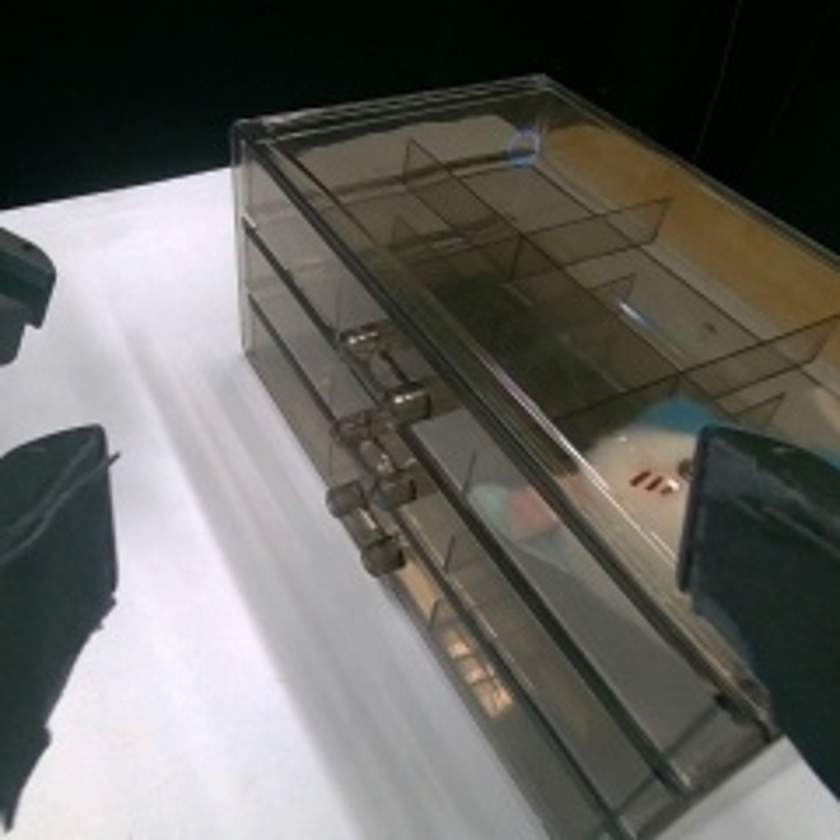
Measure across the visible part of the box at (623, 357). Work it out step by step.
Real size ~ 16.5 cm
Edge pixels: (356, 541), (800, 237)
Size in the image = sqrt((800 - 356)**2 + (541 - 237)**2) = 538 px
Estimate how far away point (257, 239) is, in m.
0.277
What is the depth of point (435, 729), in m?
0.224
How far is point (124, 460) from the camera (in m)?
0.292
